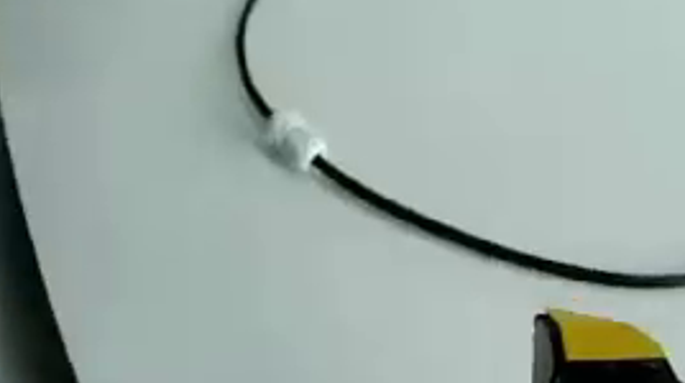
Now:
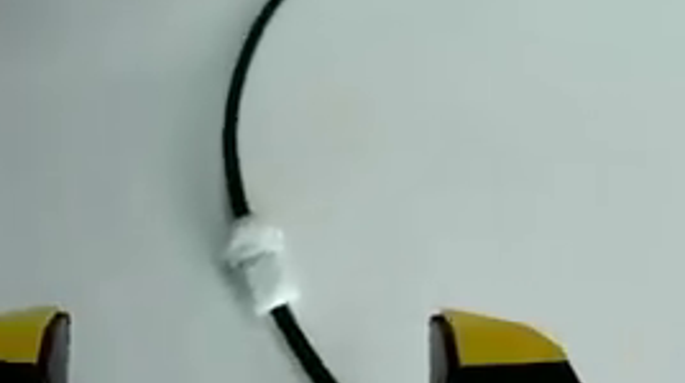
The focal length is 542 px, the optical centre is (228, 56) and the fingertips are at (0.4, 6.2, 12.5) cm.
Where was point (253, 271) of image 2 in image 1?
[289, 141]
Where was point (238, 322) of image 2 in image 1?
[288, 180]
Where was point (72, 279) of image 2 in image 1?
[150, 202]
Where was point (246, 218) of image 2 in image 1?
[273, 115]
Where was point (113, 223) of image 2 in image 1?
[175, 155]
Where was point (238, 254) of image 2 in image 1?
[278, 137]
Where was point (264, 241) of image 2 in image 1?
[291, 121]
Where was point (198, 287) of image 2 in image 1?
[250, 170]
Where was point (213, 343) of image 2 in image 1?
[275, 197]
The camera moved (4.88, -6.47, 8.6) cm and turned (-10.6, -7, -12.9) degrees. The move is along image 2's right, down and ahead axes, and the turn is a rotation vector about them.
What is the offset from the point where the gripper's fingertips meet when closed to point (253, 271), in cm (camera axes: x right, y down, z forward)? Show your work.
Same point in image 1: (289, 141)
Lens distortion: small
Without the rotation = (289, 141) rotated by (10.6, 7, 12.9) degrees = (346, 60)
Parallax in y = 60 − 271 = -211 px
Pixels from centre = 60 − 56 = 4 px
Depth = (focal length × move down − pixels from centre × move ahead) / parallax = (542 × (-6.47) − 4 × 8.6) / (-211) = (-3506.74 − 34.4) / (-211) = -3541.14 / (-211) = 16.8 cm
Right of the camera ≈ 0.8 cm
Down from the camera ≈ 7.1 cm
From the fingertips = (right, down, depth) − fingertips = (0.8, 7.1, 16.8) − (0.4, 6.2, 12.5) = (0.4, 0.9, 4.3) cm
If I closed now, would that point be between the fingertips? no
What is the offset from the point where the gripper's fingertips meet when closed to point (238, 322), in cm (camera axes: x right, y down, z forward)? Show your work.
Same point in image 1: (288, 180)
Lens distortion: too large to triangulate
Depth ≈ 16.8 cm
Right of the camera ≈ 0.4 cm
Down from the camera ≈ 9.0 cm
From the fingertips = (right, down, depth) − fingertips = (0.4, 9.0, 16.8) − (0.4, 6.2, 12.5) = (0.0, 2.8, 4.3) cm
If I closed now, would that point be between the fingertips? no
